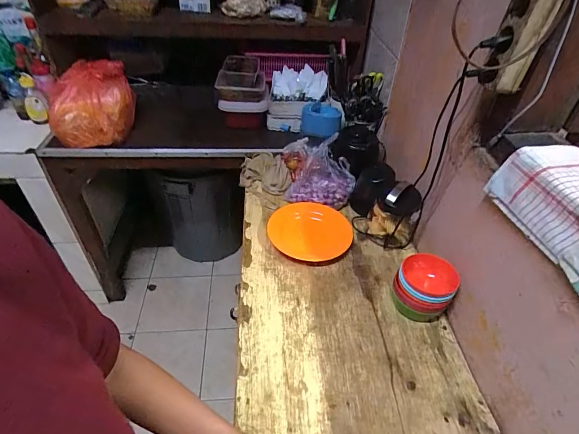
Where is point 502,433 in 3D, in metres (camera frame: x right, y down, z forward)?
(0.349, 0.355, 0.587)

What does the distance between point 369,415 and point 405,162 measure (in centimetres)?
77.2

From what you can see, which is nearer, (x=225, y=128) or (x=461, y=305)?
(x=461, y=305)

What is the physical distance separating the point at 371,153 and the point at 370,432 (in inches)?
26.82

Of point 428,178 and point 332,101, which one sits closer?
point 428,178

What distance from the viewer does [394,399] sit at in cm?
63.3

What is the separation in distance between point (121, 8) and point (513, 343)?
132.3 centimetres

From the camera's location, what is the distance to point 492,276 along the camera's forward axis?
0.638 metres

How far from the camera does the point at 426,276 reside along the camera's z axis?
75.8 centimetres

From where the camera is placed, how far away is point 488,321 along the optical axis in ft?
2.088

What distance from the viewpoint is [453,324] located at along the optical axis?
747mm

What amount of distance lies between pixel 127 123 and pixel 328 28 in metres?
0.747

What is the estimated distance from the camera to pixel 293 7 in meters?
1.084

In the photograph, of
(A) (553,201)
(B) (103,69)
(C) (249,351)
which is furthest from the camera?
(B) (103,69)

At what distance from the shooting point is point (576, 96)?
598 millimetres

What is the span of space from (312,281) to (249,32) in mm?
839

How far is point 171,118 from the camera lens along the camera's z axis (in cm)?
138.7

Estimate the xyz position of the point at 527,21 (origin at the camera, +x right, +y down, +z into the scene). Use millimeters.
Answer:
(334, -274, 503)

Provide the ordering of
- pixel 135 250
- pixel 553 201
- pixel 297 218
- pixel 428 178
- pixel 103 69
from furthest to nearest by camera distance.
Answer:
pixel 135 250, pixel 103 69, pixel 297 218, pixel 428 178, pixel 553 201

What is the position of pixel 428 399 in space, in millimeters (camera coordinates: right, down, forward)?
(246, 323, 635)

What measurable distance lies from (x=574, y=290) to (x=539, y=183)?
156 millimetres

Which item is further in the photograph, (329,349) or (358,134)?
(358,134)

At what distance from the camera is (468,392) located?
0.648 meters
